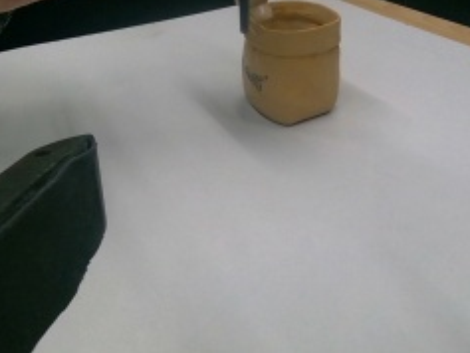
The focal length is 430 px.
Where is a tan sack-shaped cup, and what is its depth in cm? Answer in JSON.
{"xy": [290, 64], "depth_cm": 30.9}
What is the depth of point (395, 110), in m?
0.350
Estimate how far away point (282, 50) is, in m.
0.303
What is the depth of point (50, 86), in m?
0.409
